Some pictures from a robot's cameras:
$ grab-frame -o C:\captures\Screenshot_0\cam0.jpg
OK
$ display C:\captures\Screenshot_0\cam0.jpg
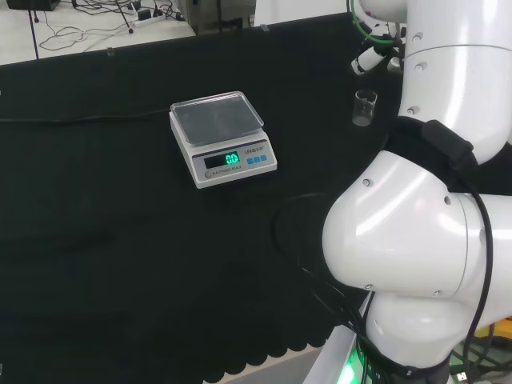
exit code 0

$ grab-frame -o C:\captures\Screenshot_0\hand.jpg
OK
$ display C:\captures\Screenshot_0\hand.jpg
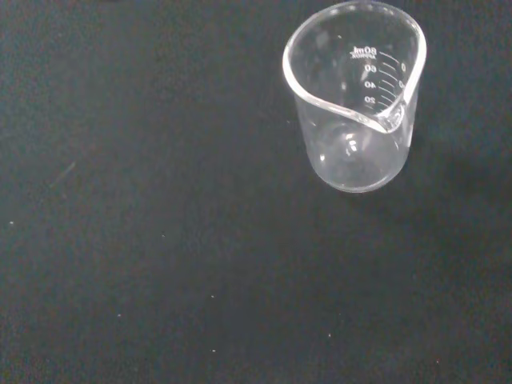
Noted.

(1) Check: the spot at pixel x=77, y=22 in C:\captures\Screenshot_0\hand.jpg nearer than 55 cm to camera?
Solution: Yep.
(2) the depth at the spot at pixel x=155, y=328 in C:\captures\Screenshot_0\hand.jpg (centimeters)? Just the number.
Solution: 23.8
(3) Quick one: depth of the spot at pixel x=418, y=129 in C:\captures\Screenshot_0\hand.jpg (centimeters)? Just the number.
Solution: 25.7
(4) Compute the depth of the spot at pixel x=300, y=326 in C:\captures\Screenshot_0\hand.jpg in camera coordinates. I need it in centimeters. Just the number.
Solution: 22.6
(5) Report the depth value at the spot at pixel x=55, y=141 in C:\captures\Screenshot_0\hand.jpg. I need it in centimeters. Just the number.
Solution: 30.1
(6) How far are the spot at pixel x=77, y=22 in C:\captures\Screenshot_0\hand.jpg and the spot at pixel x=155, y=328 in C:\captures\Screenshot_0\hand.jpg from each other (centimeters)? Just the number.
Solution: 22.5
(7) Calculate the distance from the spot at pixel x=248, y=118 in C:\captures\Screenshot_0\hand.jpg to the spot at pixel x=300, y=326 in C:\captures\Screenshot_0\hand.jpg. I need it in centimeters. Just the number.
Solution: 12.2
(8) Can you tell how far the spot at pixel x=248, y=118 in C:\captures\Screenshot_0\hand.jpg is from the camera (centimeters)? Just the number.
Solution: 28.2
